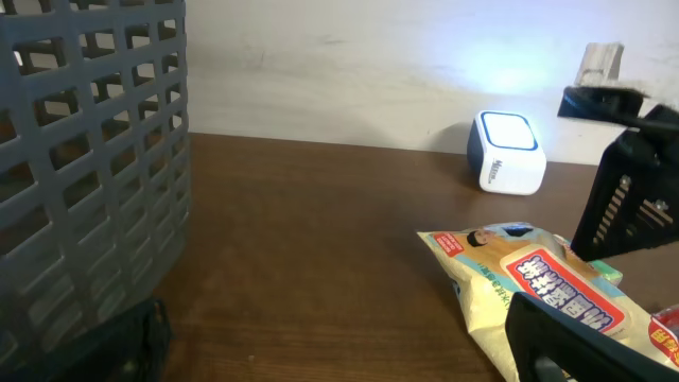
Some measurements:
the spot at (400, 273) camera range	353 millimeters
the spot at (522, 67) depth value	553 millimeters
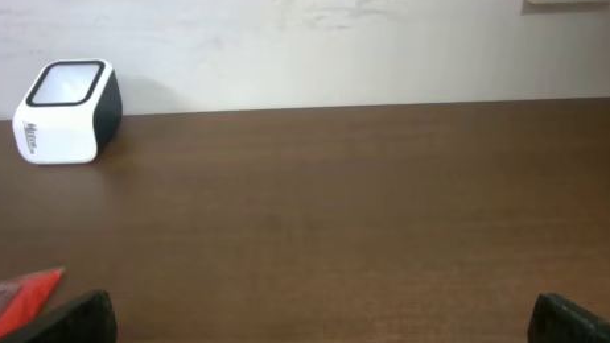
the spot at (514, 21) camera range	586 millimeters
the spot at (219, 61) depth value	597 millimeters
